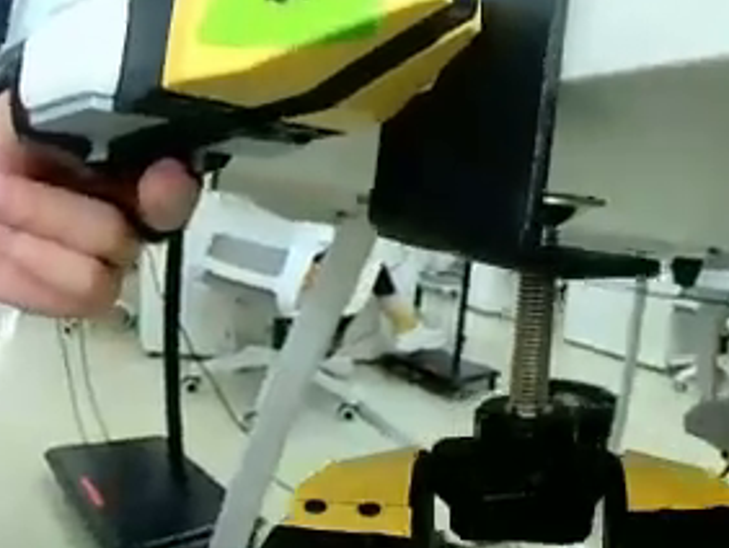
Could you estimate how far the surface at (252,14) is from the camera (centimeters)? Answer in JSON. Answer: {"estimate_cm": 7.8}
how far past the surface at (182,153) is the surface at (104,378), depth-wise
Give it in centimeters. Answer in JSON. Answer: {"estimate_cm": 159.9}
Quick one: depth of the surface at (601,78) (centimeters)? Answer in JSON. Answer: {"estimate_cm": 6.2}
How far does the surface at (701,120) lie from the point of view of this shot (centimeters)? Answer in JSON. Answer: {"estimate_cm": 6.5}
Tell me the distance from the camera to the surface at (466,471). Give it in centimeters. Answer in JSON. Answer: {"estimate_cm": 10.3}
